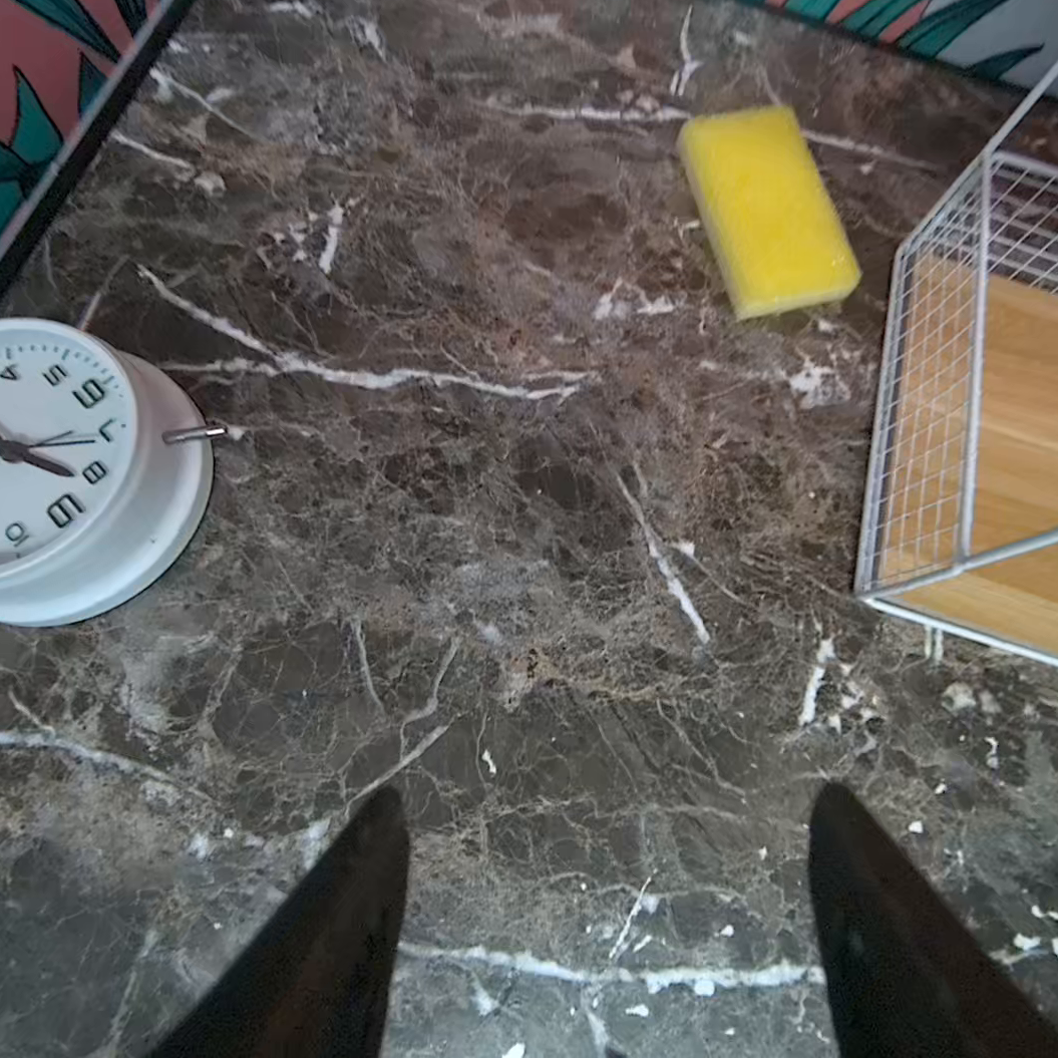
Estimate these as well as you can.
real length of the yellow sponge (cm)?

11.8

distance from camera to the yellow sponge (cm)?

37.1

The yellow sponge: how wide (cm)?

7.2

What distance is the white clock from the camera at (cm)?

26.1

What's the as-the-crow-flies distance from the yellow sponge at (770, 217) to the white clock at (12, 469) (cm)?

36.0

